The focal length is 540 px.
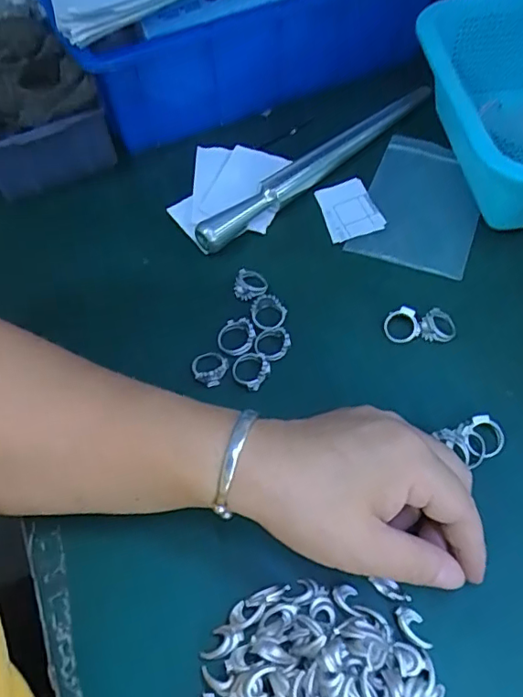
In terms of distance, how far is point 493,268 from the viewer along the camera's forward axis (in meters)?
0.351

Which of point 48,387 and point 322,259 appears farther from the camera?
point 322,259

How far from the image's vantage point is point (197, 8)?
35.6cm

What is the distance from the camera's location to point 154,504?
25.9 cm

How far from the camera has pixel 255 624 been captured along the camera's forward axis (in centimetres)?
25.2

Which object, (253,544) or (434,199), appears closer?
(253,544)

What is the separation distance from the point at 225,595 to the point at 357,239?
237mm

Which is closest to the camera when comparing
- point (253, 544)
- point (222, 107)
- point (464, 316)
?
point (253, 544)

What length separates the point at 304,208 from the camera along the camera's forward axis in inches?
15.20

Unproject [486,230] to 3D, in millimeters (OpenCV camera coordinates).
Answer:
(152, -80, 362)

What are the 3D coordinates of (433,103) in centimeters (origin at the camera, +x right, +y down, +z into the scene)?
(13.4, -19.0, 41.7)

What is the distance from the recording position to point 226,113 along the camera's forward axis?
438 mm

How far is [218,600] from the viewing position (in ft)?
0.855

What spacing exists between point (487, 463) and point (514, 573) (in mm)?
54

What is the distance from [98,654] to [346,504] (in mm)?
144

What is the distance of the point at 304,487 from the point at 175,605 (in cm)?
9.9

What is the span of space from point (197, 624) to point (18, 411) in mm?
131

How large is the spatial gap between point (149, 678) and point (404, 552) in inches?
5.15

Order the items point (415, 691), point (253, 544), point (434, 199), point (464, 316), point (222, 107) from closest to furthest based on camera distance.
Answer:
1. point (415, 691)
2. point (253, 544)
3. point (464, 316)
4. point (434, 199)
5. point (222, 107)

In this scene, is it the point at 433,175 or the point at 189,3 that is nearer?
the point at 189,3

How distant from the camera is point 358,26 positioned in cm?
39.7

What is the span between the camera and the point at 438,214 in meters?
0.372

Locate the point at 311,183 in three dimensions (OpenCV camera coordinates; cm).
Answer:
(3.6, -11.9, 38.9)
